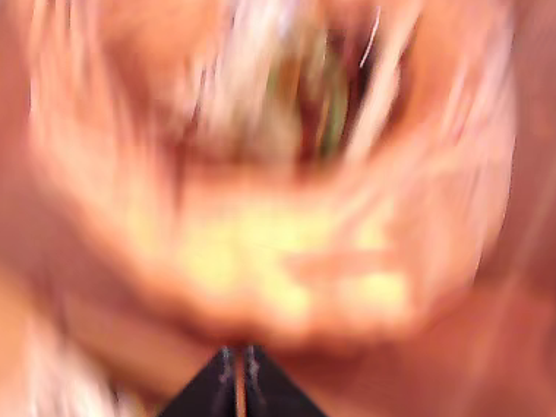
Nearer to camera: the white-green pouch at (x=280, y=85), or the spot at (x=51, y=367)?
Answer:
the spot at (x=51, y=367)
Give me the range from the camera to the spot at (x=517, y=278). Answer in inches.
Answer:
approximately 13.7 inches
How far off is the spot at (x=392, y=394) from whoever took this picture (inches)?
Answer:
approximately 12.8 inches
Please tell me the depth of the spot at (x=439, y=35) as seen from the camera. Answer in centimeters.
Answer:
approximately 29.0 centimeters
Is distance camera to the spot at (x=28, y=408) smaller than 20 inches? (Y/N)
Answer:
Y
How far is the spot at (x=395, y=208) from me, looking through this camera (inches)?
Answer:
approximately 9.4 inches
